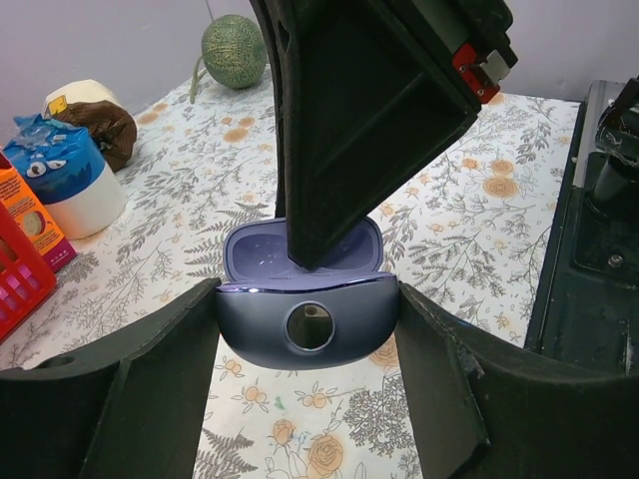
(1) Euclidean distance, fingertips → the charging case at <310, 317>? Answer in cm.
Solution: ~2.6 centimeters
